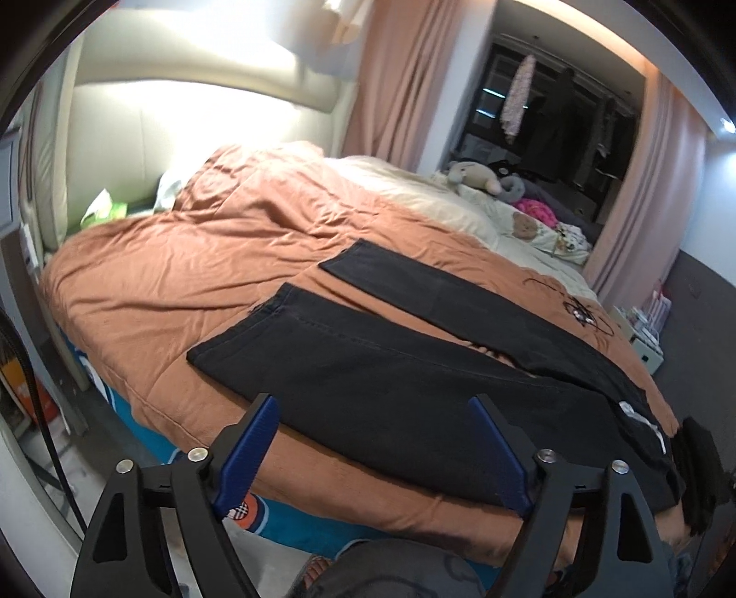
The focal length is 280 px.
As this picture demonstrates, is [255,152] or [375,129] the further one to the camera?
[375,129]

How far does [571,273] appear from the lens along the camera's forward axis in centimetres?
127.9

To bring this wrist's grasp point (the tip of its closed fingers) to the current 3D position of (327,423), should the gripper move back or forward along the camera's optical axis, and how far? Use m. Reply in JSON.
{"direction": "forward", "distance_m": 0.119}

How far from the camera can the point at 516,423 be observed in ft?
1.03

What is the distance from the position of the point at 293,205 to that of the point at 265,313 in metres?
0.39

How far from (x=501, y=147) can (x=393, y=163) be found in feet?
3.83

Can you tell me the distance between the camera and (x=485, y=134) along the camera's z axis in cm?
189.1

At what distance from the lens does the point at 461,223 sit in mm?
1025

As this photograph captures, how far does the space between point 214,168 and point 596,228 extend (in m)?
2.20

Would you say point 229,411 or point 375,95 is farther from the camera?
point 375,95

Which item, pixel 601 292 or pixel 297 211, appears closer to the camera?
pixel 297 211

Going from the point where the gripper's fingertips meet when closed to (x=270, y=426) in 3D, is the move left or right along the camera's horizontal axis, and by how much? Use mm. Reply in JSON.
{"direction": "left", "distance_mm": 39}

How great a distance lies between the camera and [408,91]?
122.3 cm

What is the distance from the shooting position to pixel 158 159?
0.52m

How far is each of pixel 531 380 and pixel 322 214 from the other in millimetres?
629

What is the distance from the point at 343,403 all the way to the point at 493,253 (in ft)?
3.03

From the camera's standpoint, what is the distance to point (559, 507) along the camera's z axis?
1.83 inches

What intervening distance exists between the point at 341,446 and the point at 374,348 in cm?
15.8

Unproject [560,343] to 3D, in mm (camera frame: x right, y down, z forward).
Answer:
(432, 55, 535)

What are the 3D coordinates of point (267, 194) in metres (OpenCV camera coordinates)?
(-0.241, -0.292, 0.585)

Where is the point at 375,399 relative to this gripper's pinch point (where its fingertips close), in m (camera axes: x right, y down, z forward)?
(0.006, 0.051, 0.164)

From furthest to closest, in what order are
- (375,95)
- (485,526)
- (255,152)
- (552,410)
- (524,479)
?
(375,95), (255,152), (552,410), (485,526), (524,479)

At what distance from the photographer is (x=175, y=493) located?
1.99 inches

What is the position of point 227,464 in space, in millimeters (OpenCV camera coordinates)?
(-41, 42, 66)

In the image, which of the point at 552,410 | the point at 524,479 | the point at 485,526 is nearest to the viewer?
the point at 524,479

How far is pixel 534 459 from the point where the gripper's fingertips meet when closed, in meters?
0.08

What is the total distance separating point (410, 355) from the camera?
376 mm
